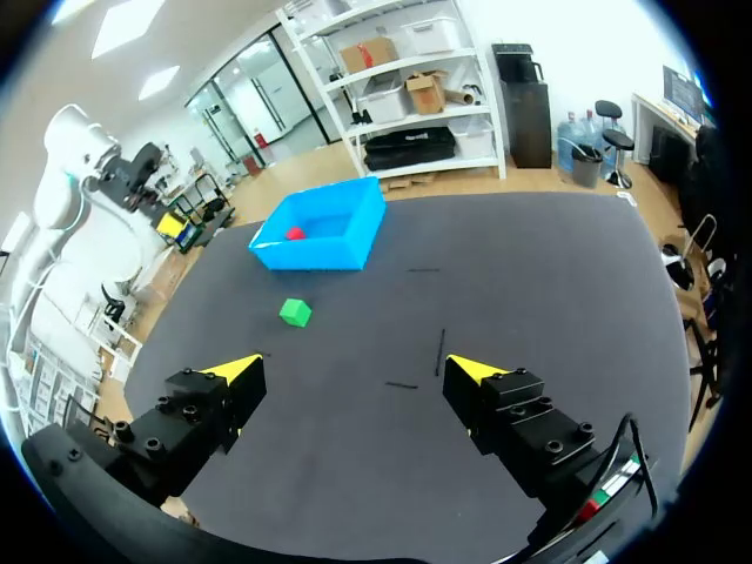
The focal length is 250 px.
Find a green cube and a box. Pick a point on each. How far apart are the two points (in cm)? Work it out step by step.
Green cube: pixel (295, 313), depth: about 34.5 cm
Box: pixel (335, 250), depth: about 36.7 cm
Difference in the image plane: about 10.6 cm
Depth difference = 36.7 - 34.5 = 2.2 cm
Distance = sqrt(difference in the image plane^2 + depth difference^2) = sqrt(10.6^2 + 2.2^2) = 10.8 cm
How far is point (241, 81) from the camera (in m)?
2.826
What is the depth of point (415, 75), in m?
1.167
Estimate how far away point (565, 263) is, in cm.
25.3
